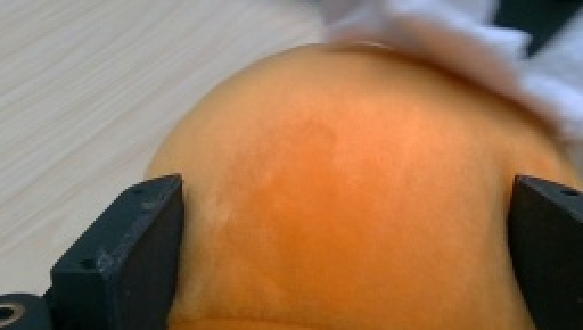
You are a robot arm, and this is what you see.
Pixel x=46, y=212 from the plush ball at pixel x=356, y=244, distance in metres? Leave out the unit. 0.185
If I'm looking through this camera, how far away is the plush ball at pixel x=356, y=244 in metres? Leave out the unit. 0.079
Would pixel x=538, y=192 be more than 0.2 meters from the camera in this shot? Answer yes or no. No.
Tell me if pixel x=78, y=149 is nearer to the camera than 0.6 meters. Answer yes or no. Yes.
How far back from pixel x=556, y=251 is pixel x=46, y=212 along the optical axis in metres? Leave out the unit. 0.142
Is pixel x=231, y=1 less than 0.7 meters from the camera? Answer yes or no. Yes.
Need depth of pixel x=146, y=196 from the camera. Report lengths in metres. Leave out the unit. 0.086
